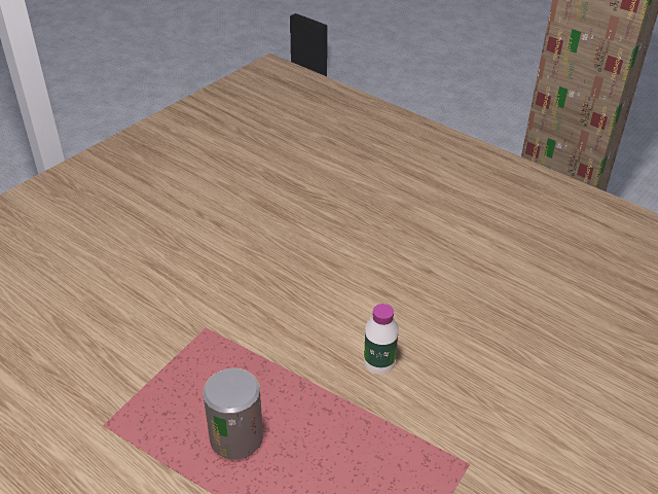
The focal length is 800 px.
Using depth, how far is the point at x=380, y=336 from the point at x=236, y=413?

25 cm

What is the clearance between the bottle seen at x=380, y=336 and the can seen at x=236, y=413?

19 cm

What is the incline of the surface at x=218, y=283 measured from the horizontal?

0 degrees

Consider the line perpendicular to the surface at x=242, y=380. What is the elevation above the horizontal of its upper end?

90 degrees

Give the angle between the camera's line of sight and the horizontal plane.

41 degrees

